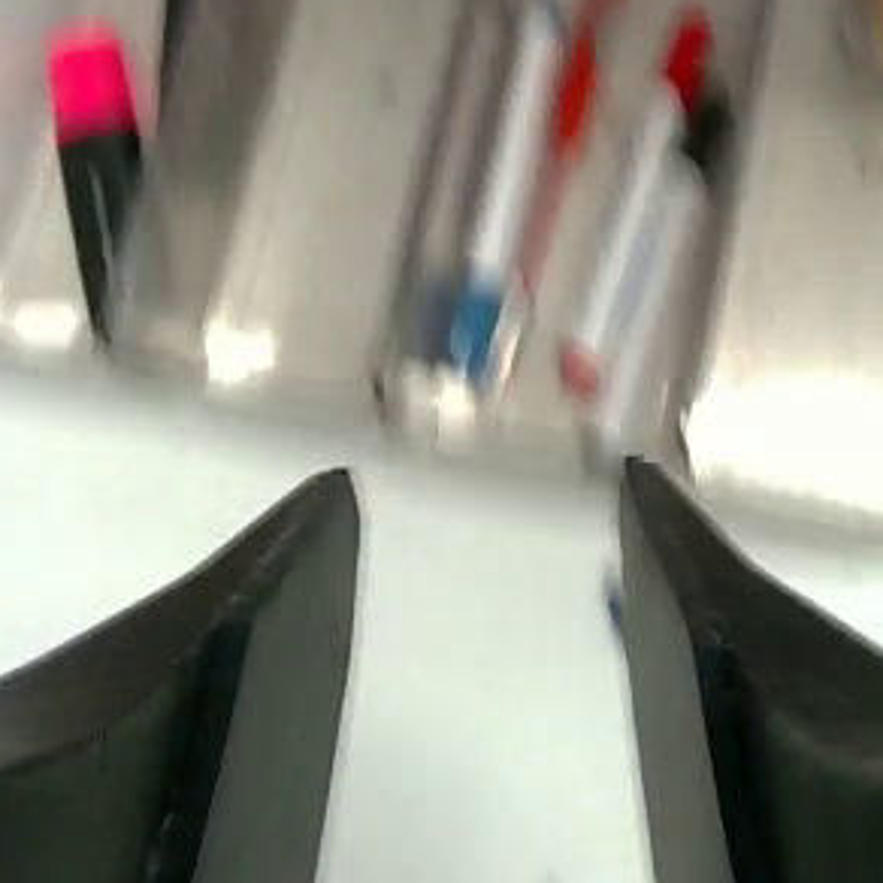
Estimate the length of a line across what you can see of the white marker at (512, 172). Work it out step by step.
Actual size: about 12.0 cm
Edge pixels: (468, 372), (550, 3)
Size in the image = sqrt((550 - 468)^2 + (372 - 3)^2) = 378 px
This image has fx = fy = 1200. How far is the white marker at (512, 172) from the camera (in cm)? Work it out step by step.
Depth = focal length * actual size / size in the image = 1200 * 12.0 / 378 = 38.1 cm
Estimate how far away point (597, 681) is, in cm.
33.6
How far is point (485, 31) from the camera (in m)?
0.388
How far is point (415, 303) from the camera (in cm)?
36.7
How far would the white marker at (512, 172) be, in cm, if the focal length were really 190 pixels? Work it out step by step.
Depth = focal length * actual size / size in the image = 190 * 12.0 / 378 = 6.0 cm
